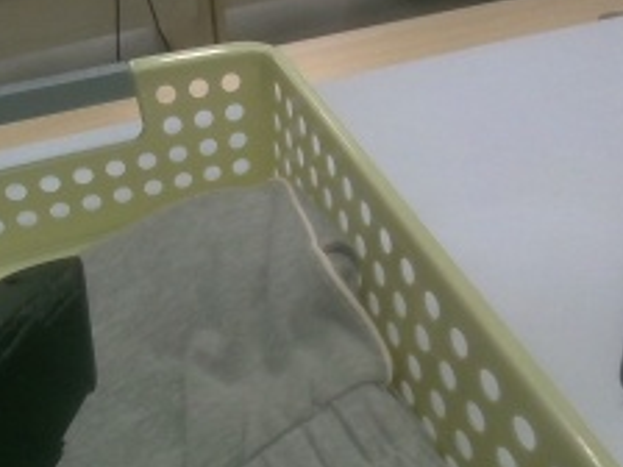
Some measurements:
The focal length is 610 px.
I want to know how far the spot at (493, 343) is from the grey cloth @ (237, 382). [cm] 8.9 centimeters
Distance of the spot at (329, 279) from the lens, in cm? 21.0 centimeters
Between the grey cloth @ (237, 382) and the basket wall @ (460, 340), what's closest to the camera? the basket wall
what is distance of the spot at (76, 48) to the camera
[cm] 134.9 centimeters
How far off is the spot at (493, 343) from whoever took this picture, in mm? 154 millimeters
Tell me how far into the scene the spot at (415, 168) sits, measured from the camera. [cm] 34.6 centimeters
